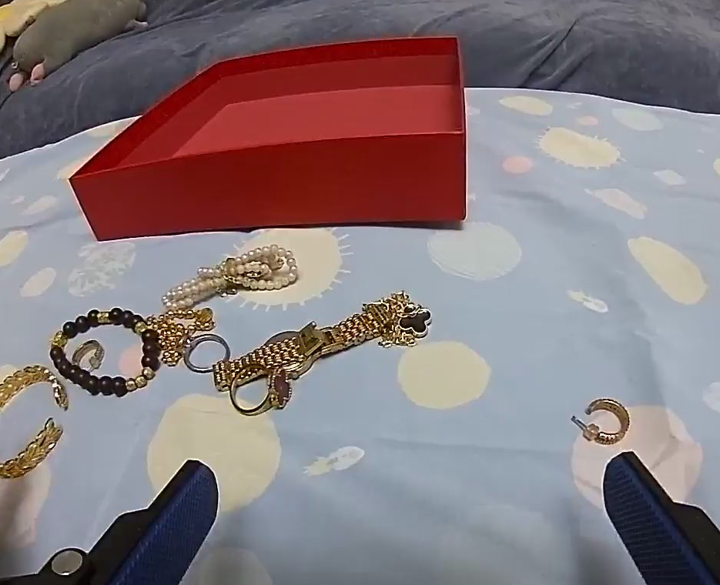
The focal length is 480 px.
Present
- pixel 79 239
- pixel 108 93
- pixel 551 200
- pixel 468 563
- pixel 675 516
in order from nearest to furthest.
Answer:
1. pixel 675 516
2. pixel 468 563
3. pixel 551 200
4. pixel 79 239
5. pixel 108 93

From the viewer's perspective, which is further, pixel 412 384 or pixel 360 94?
pixel 360 94

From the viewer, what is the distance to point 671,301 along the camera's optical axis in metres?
0.188

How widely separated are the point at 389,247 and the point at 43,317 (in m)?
0.204

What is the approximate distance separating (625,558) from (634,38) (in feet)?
3.024

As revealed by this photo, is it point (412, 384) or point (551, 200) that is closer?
point (412, 384)

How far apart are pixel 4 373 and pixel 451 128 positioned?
0.337 meters

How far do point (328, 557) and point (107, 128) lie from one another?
0.508m

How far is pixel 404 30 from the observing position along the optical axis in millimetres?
769

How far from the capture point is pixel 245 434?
0.544 ft

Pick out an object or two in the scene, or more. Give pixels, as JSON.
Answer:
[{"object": "small gold hoop earring", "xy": [607, 426]}]

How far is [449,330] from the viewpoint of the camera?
19.4cm

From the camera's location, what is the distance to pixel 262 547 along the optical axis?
0.132 m

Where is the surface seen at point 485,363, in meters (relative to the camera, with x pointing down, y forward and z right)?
(0.028, 0.178, 0.049)

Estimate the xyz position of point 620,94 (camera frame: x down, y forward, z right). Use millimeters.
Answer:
(-377, 727, 469)

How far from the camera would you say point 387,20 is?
2.561 feet

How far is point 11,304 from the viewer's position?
249 mm

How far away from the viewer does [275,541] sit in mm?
133
